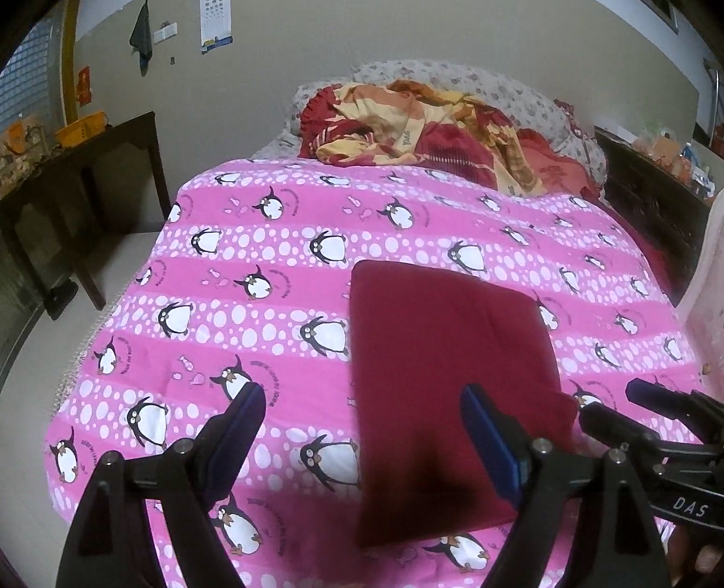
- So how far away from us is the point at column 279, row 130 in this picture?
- Roughly 123.3 centimetres from the viewpoint.
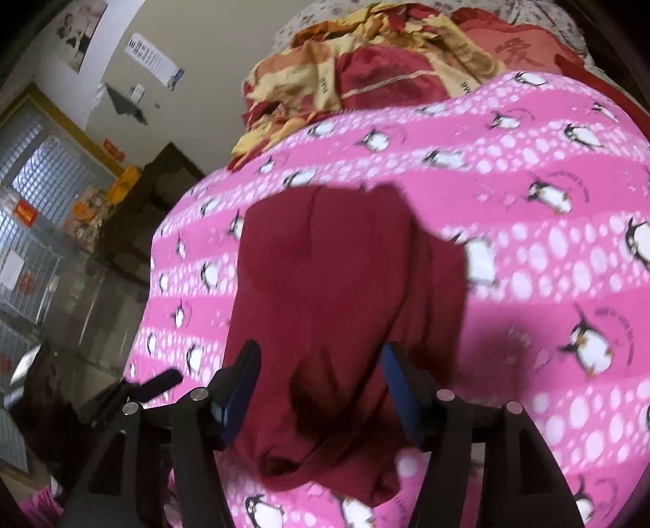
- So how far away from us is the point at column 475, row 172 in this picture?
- Roughly 20.0 centimetres from the viewpoint.
